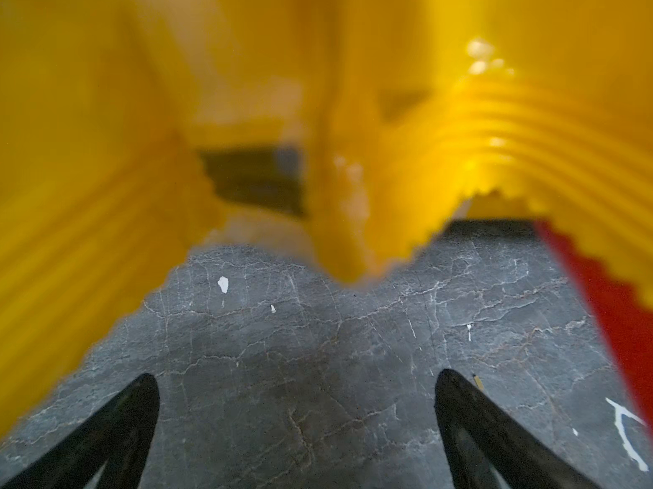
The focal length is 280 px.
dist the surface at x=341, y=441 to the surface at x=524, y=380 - 9 cm
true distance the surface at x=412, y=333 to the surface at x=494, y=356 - 4 cm
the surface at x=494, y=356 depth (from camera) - 16 cm
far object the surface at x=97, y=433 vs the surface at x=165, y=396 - the surface at x=165, y=396
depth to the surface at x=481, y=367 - 15 cm
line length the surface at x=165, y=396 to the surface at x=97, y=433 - 7 cm
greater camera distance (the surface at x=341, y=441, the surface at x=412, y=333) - the surface at x=412, y=333
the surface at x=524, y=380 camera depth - 15 cm
